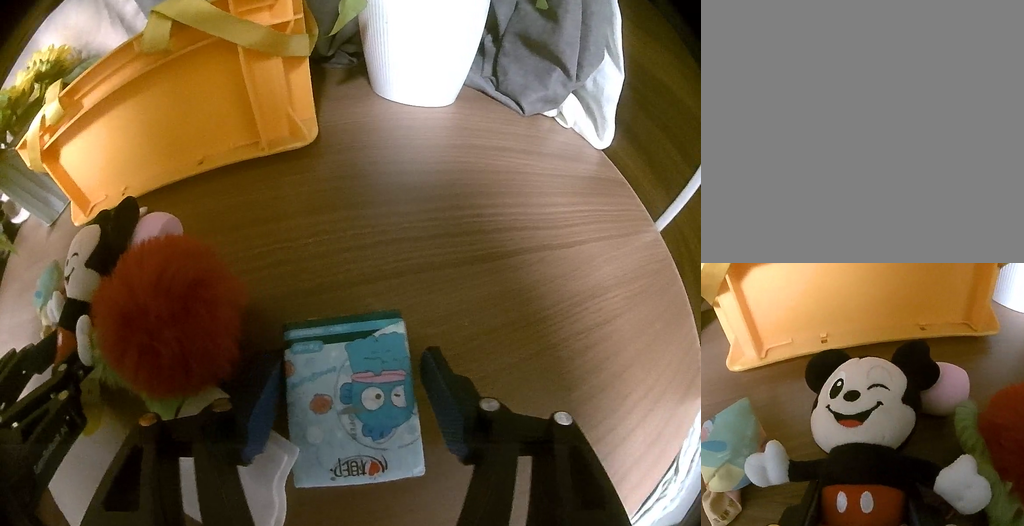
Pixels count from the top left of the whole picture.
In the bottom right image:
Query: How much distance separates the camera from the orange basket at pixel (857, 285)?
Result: 6.7 inches
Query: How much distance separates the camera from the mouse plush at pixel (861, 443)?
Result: 4.1 inches
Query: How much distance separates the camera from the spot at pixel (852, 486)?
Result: 3.6 inches
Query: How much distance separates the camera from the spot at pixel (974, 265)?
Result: 6.5 inches
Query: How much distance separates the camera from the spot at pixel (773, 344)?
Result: 7.8 inches
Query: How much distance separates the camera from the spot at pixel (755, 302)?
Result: 6.3 inches
